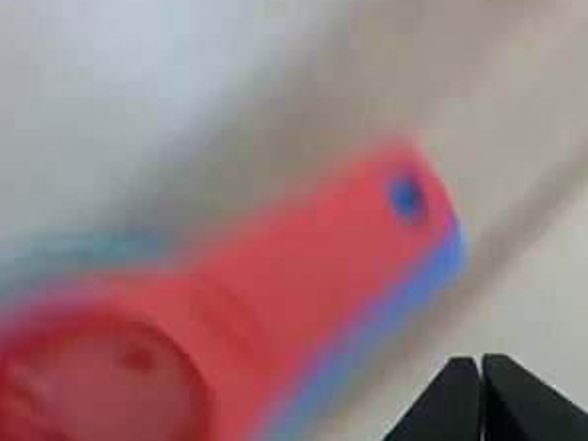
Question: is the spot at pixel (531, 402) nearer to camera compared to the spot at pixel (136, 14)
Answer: Yes

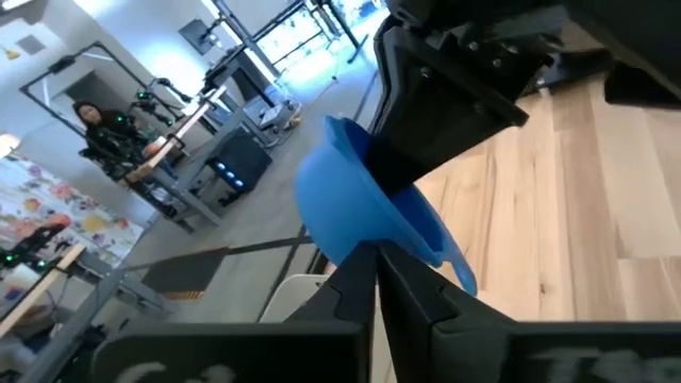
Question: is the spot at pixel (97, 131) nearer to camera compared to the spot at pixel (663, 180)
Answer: No

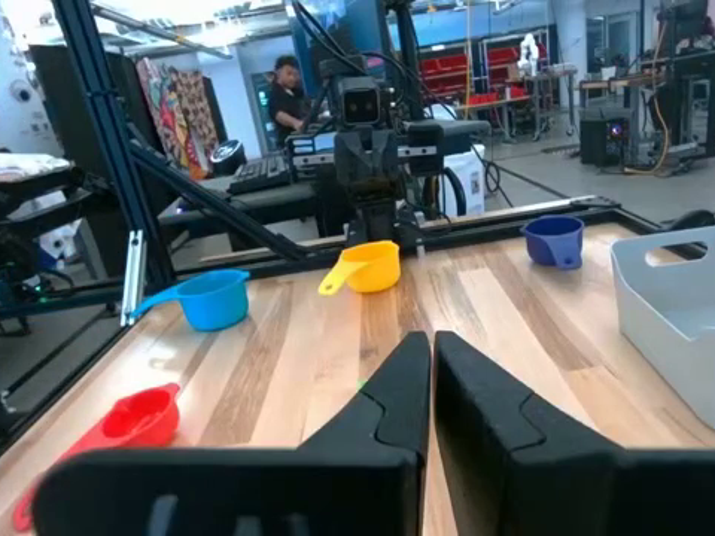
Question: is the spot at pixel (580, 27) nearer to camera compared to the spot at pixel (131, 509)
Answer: No

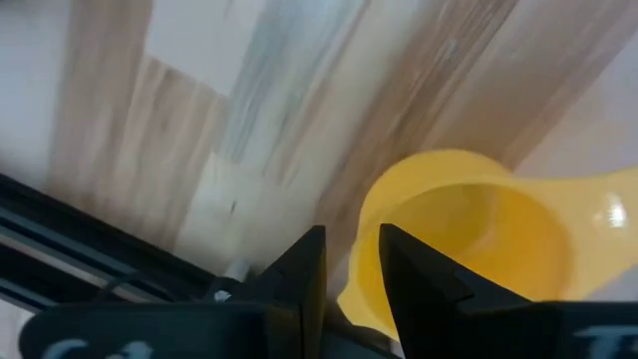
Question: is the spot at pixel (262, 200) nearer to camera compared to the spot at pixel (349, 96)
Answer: No

